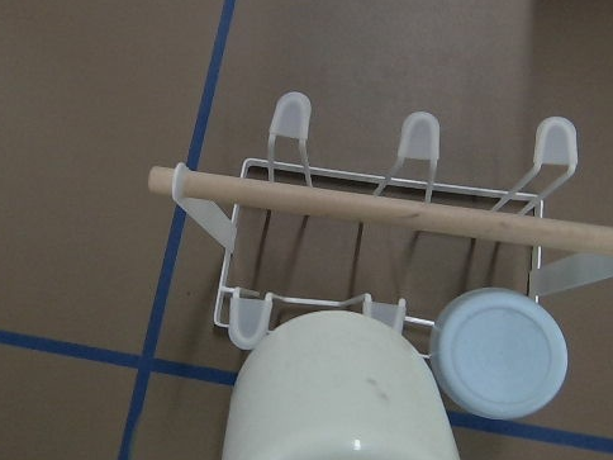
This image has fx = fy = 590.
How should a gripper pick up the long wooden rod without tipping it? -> Grip it across its thickness near the middle and lift it evenly, clear of its supports.
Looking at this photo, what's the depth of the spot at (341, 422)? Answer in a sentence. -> Its depth is about 0.130 meters.
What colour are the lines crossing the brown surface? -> Blue
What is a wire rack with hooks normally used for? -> Hanging things up
